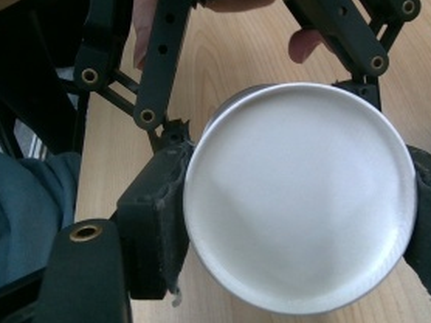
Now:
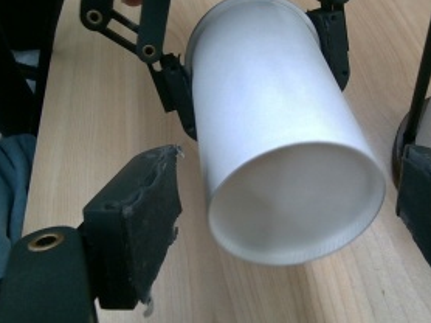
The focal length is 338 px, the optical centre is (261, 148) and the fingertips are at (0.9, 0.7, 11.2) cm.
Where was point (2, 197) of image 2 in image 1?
[52, 218]
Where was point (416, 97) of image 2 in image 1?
out of view
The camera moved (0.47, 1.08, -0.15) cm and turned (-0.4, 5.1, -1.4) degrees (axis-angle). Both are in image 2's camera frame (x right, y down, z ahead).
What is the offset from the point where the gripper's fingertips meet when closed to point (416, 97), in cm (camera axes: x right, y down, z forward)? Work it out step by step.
In image 1: out of view, so can't triangulate
Depth ≈ 18.6 cm
Right of the camera = (x − centre x) × depth ÷ focal length = (416 − 261) × 18.6 ÷ 338 = 8.5 cm
Down from the camera = (y − centre y) × depth ÷ focal length = (97 − 148) × 18.6 ÷ 338 = -2.8 cm
From the fingertips = (right, down, depth) − fingertips = (8.5, -2.8, 18.6) − (0.9, 0.7, 11.2) = (7.6, -3.5, 7.4) cm
Would the fingertips close on that exact spot? no
